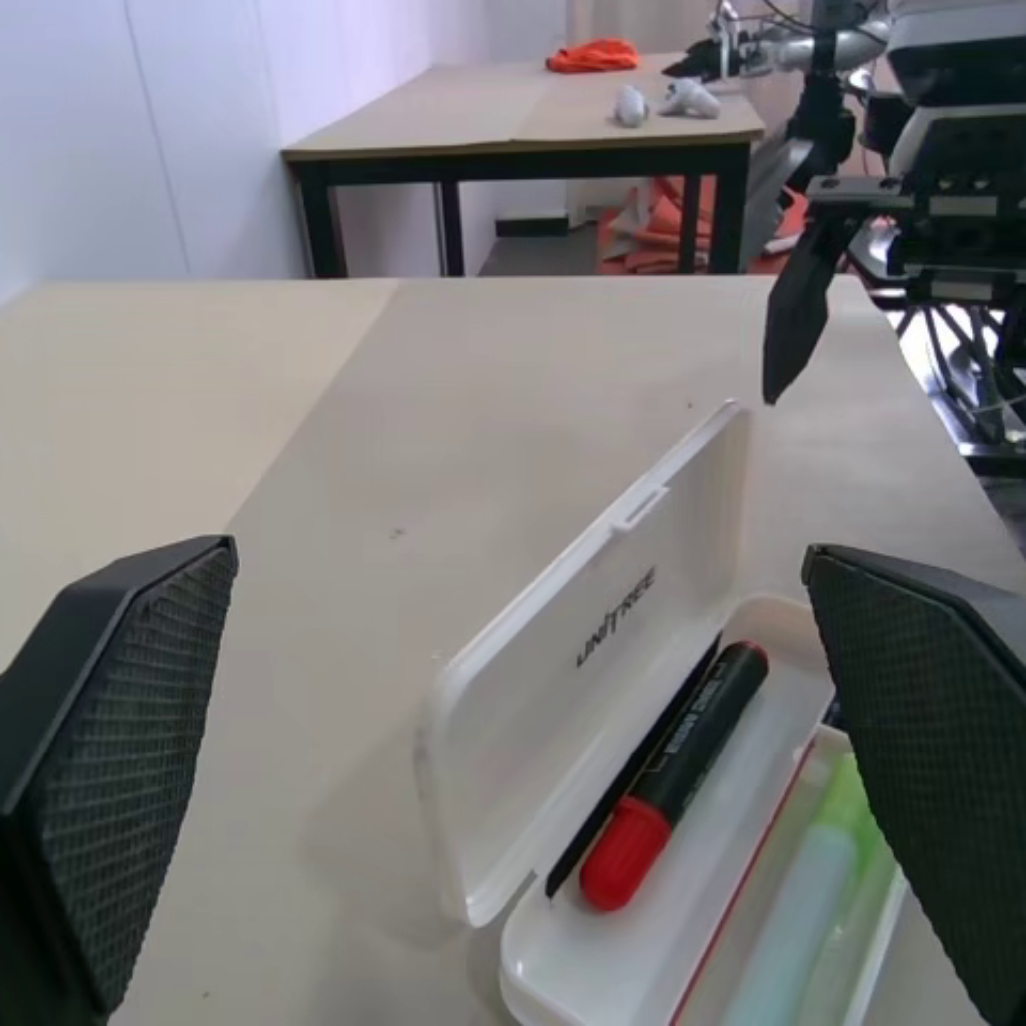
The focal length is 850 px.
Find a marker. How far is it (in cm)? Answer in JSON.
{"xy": [648, 813], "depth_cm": 25.1}
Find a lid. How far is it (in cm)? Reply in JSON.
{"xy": [520, 689], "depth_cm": 21.7}
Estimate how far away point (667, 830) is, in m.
0.250
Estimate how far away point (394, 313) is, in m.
0.724
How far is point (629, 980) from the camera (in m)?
0.222
